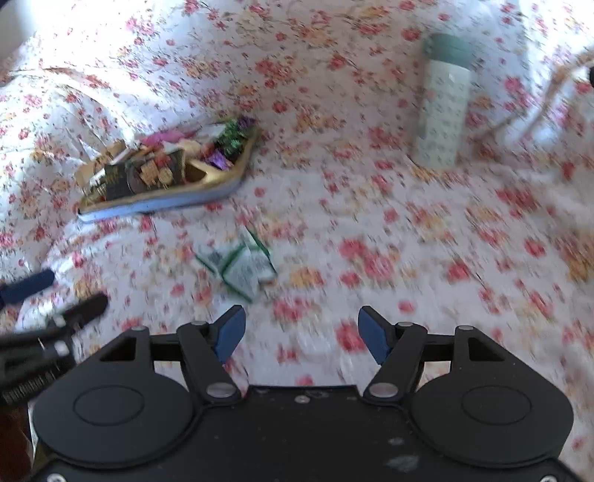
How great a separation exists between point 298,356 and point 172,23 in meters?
0.43

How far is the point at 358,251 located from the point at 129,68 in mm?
467

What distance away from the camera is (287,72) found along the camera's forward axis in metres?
0.35

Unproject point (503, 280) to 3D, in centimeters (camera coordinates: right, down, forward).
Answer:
(18.7, 3.5, 21.0)

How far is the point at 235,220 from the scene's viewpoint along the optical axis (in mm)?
297

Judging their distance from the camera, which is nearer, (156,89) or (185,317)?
(185,317)

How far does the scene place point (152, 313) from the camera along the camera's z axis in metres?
0.23

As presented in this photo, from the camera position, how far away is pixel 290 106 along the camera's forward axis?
1.364 feet

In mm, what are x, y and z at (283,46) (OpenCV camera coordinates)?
(-29, -267, 304)

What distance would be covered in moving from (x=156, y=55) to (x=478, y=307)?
51.7 centimetres

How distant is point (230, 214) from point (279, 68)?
23.1cm

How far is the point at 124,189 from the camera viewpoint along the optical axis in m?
0.31

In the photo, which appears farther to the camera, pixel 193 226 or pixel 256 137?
pixel 256 137

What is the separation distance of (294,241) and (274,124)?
25.8cm

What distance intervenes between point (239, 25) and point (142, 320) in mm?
364

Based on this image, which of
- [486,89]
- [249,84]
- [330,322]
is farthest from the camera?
[249,84]

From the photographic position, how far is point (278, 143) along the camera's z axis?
402 millimetres

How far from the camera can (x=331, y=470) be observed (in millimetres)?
35

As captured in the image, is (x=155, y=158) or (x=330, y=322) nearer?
(x=330, y=322)

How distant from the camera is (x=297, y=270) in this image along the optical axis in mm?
250

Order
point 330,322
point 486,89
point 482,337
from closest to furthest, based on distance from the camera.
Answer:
point 482,337 → point 330,322 → point 486,89

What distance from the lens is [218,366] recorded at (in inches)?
2.51

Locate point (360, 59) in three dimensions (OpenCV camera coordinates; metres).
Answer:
(0.078, -0.256, 0.317)
